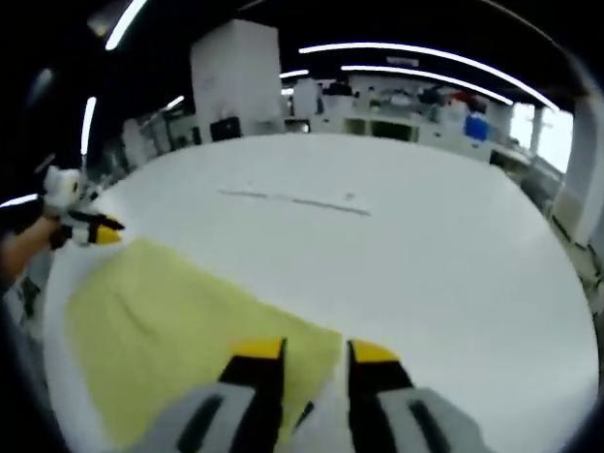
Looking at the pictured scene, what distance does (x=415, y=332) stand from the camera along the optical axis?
0.121 metres

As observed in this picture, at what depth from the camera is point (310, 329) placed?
5.33 inches

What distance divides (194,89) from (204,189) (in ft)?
10.283

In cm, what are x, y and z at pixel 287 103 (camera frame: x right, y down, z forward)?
(-19.8, -160.3, 227.7)

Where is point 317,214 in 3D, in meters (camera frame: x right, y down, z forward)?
(0.020, -0.016, 0.275)

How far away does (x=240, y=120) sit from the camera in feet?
7.720

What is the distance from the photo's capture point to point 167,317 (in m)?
0.147

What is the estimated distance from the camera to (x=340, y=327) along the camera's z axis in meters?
0.137

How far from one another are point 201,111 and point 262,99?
37.49 inches

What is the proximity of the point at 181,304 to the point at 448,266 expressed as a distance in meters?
0.272

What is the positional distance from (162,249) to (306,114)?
2.328 meters

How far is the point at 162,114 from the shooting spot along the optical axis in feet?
12.984

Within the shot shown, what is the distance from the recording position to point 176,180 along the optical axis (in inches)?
21.76

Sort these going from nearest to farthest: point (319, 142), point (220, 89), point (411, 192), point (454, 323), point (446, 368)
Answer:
point (446, 368) → point (454, 323) → point (411, 192) → point (319, 142) → point (220, 89)

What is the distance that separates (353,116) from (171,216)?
219.5 centimetres

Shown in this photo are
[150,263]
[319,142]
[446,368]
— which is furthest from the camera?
[319,142]

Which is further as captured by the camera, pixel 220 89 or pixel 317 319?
pixel 220 89

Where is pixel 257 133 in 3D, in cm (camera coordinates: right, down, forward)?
(-62.8, -132.8, 261.6)

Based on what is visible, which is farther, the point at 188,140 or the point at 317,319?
the point at 188,140

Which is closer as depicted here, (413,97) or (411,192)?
(411,192)

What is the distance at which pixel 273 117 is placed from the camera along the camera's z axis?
7.693 ft

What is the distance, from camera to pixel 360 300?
0.156m

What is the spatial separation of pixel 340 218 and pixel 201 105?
324.3 cm
